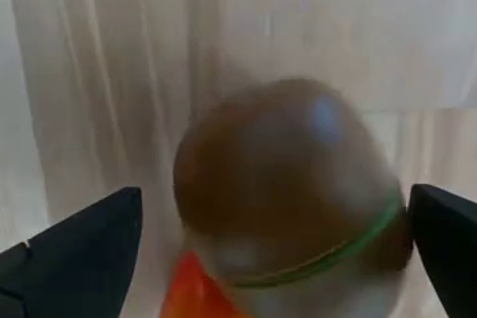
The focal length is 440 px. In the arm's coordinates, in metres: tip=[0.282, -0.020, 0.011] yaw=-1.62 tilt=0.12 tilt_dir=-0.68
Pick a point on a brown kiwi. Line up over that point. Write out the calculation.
Brown kiwi: at (304, 236)
Spot straight below the gripper: (285, 201)
Error right in the image ≈ 0.001 m
Error up in the image ≈ 0.001 m
Image right, in the arm's axes = (cos(yaw), sin(yaw)) = (cos(-1.62), sin(-1.62)) = (-0.049, -0.999)
Image up, in the arm's axes = (-sin(yaw), cos(yaw)) = (0.999, -0.049)
Move = error right × image right + error up × image up = 0.001 × (-0.049, -0.999) + 0.001 × (0.999, -0.049) = (0.001, -0.001) m
New position = tip + move = (0.282, -0.020) + (0.001, -0.001) = (0.283, -0.021) m
Length of the move = √(0.001² + (-0.001)²) = 0.001 m
Lined up before moving (within 0.02 m)? 0.001 < 0.02, so yes
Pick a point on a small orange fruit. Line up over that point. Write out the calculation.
Small orange fruit: at (202, 317)
Spot straight below the gripper: (285, 201)
Error right in the image ≈ -0.021 m
Error up in the image ≈ -0.032 m
Image right, in the arm's axes = (cos(yaw), sin(yaw)) = (cos(-1.62), sin(-1.62)) = (-0.049, -0.999)
Image up, in the arm's axes = (-sin(yaw), cos(yaw)) = (0.999, -0.049)
Move = error right × image right + error up × image up = -0.021 × (-0.049, -0.999) + (-0.032) × (0.999, -0.049) = (-0.031, 0.023) m
New position = tip + move = (0.282, -0.020) + (-0.031, 0.023) = (0.251, 0.003) m
Length of the move = √((-0.031)² + 0.023²) = 0.039 m
Lined up before moving (within 0.02 m)? 0.039 ≥ 0.02, so no
